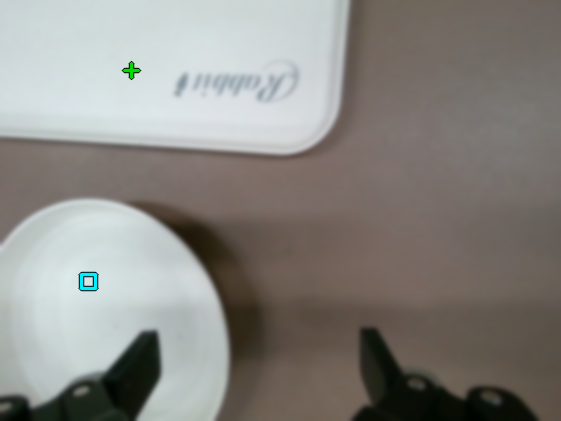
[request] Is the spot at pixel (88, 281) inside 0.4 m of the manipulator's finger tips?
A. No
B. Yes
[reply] B
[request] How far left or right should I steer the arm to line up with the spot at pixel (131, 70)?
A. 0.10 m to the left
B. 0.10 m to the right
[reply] A
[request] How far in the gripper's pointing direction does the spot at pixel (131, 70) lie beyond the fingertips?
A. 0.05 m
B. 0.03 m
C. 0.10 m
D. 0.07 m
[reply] C
